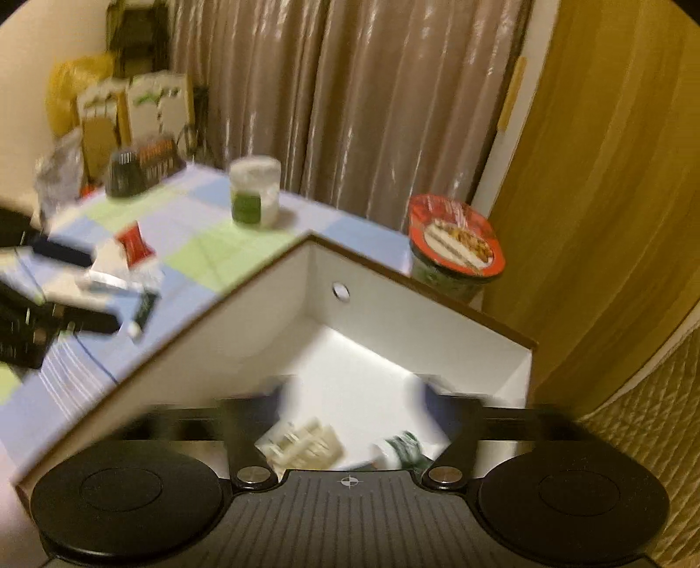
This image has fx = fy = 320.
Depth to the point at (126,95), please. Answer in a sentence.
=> The camera sees the point at (126,95) at a depth of 792 millimeters.
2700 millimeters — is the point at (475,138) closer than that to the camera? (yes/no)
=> yes
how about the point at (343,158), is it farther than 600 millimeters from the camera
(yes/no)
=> yes
